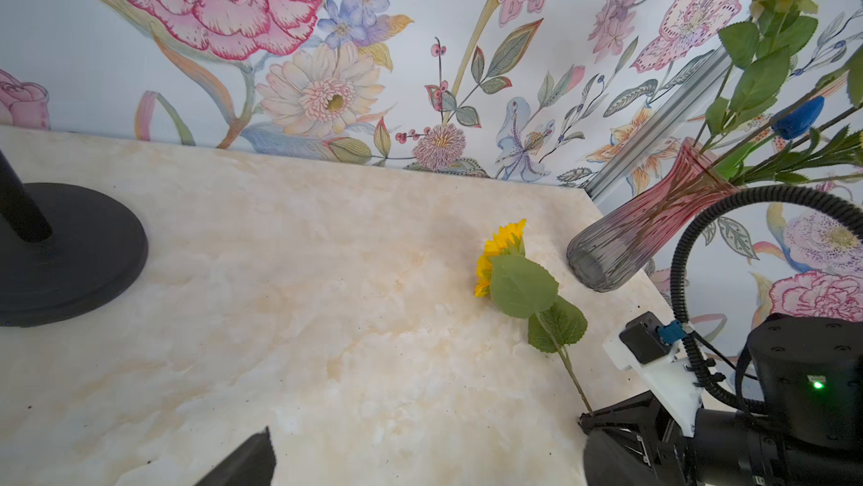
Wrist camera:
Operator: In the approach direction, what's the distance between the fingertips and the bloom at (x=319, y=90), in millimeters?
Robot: ~356 millimeters
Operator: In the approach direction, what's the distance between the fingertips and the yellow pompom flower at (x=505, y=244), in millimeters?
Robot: ~318 millimeters
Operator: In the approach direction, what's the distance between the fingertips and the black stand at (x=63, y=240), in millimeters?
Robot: ~153 millimeters
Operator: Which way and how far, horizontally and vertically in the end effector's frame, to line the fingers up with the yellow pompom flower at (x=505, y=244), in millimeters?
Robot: 97 millimeters to the right and 68 millimeters down
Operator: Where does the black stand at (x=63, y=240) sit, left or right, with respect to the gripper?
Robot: left
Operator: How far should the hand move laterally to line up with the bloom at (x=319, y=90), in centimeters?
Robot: 13 centimeters to the left
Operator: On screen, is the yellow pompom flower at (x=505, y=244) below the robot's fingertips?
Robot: no
